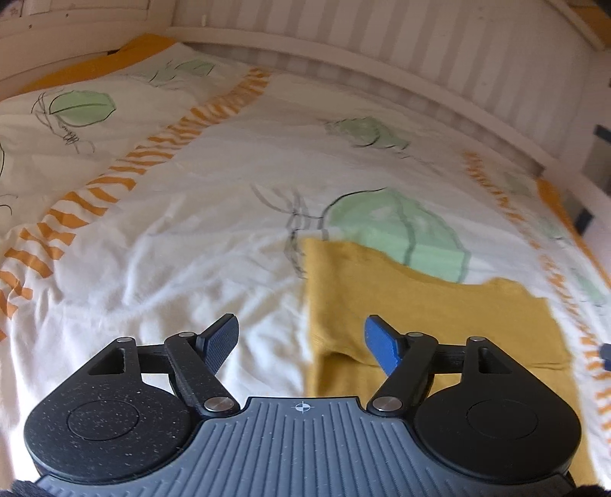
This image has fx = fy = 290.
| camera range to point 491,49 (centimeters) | 68.5 |
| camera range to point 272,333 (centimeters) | 22.4 |
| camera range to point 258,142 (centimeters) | 50.3 |
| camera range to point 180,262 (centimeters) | 24.9 |
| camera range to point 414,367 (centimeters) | 7.6 |
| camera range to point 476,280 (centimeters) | 34.7 |
